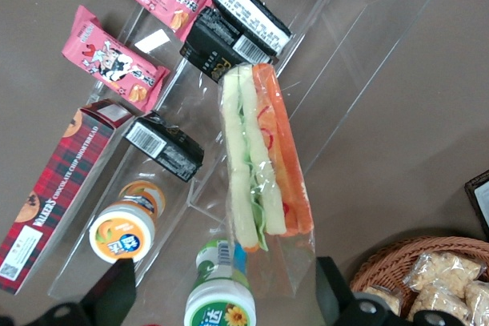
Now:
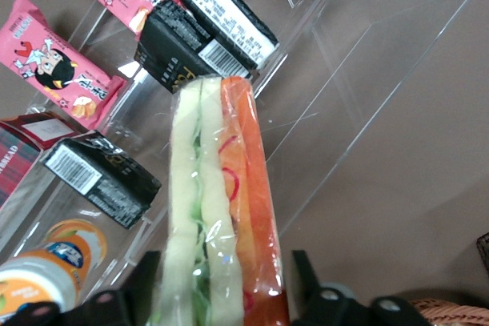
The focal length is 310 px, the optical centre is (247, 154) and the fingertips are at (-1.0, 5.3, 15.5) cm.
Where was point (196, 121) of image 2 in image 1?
[238, 97]
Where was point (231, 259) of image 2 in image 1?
[273, 184]
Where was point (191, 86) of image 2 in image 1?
[231, 72]
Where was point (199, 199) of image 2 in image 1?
[248, 149]
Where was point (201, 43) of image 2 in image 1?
[233, 39]
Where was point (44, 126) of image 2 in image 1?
[109, 110]
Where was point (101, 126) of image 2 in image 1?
[155, 107]
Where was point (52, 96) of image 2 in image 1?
[113, 86]
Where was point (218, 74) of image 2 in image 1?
[248, 61]
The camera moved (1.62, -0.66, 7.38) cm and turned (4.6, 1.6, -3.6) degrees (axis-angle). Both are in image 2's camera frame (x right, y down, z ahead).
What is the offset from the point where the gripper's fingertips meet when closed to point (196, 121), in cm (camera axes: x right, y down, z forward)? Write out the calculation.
Same point in image 1: (238, 97)
Lens distortion: small
With the camera's turn undone = (238, 97) rotated by (-4.6, -1.6, 3.6) degrees = (232, 122)
Disparity in x = 232 − 196 = 36 px
Pixels from centre = 232 − 247 = -15 px
Depth = (focal length × move right − pixels from centre × move ahead) / disparity = (310 × 1.62 − (-15) × 7.38) / 36 = (502.2 − (-110.7)) / 36 = 612.9 / 36 = 17.0 cm
Right of the camera = (x − centre x) × depth / focal length = (196 − 247) × 17.0 / 310 = -2.8 cm
Down from the camera = (y − centre y) × depth / focal length = (121 − 154) × 17.0 / 310 = -1.8 cm
Offset = (right, down, depth) − fingertips = (-2.8, -1.8, 17.0) − (-1.0, 5.3, 15.5) = (-1.8, -7.1, 1.5) cm
Would the fingertips close on that exact spot? no
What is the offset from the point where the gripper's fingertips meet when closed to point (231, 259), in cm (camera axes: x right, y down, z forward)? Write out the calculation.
Same point in image 1: (273, 184)
Lens distortion: small
With the camera's turn undone = (273, 184) rotated by (-4.6, -1.6, 3.6) degrees = (262, 211)
Disparity in y = 211 − 259 = -48 px
Pixels from centre = 211 − 154 = 57 px
Depth = (focal length × move down − pixels from centre × move ahead) / disparity = (310 × (-0.66) − 57 × 7.38) / (-48) = (-204.6 − 420.66) / (-48) = -625.26 / (-48) = 13.0 cm
Right of the camera = (x − centre x) × depth / focal length = (231 − 247) × 13.0 / 310 = -0.7 cm
Down from the camera = (y − centre y) × depth / focal length = (259 − 154) × 13.0 / 310 = 4.4 cm
Offset = (right, down, depth) − fingertips = (-0.7, 4.4, 13.0) − (-1.0, 5.3, 15.5) = (0.3, -0.9, -2.5) cm
Would the fingertips close on that exact spot? maybe
